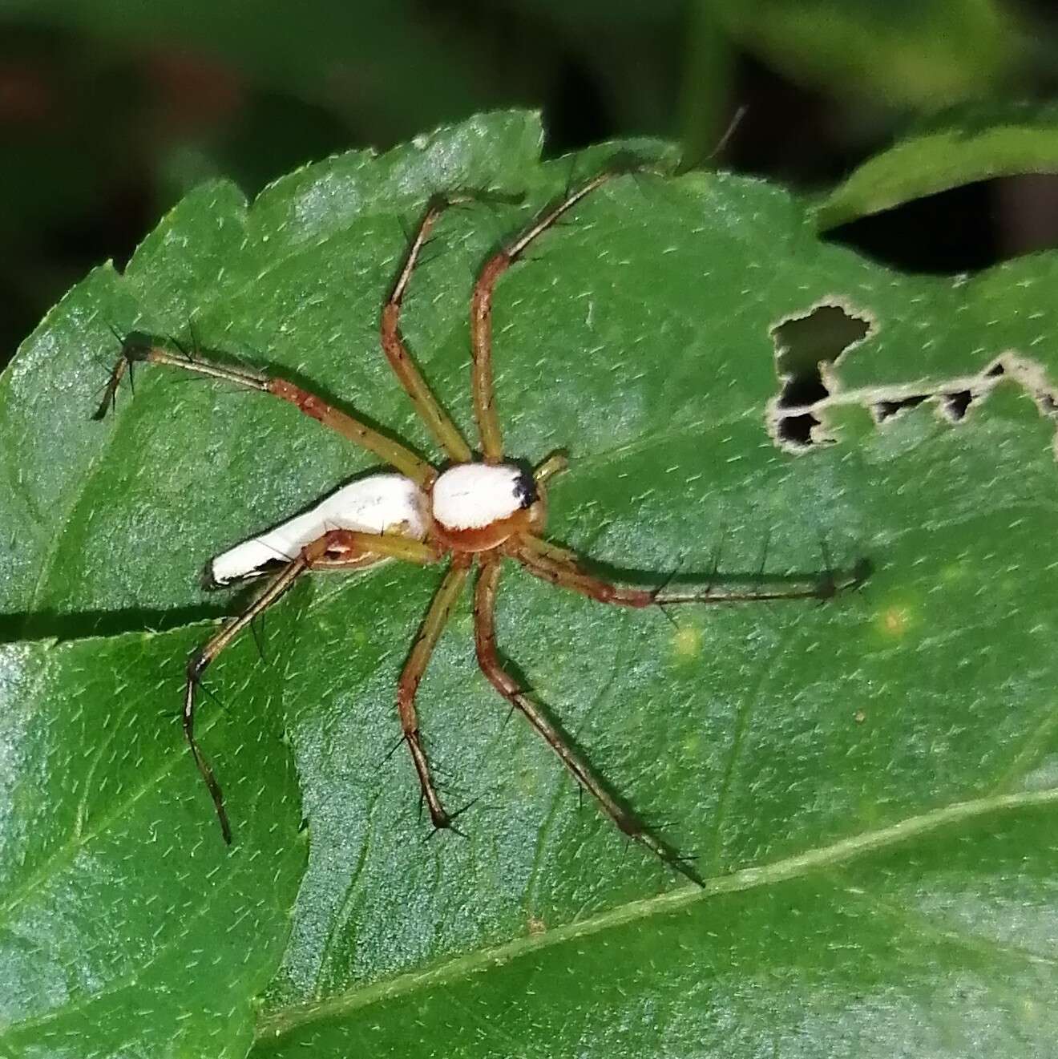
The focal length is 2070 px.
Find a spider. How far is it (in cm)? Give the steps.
Pixel: (438, 525)
Edge pixels: (131, 335), (698, 880)
Apparent span = sqrt((698 - 131)^2 + (880 - 335)^2) = 786 px
Physical span: about 2.3 cm
Distance = focal length * physical span / apparent span = 2070 * 2.3 / 786 = 6.1 cm
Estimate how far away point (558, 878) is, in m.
0.058
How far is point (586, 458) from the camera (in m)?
0.059
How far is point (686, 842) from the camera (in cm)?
5.7
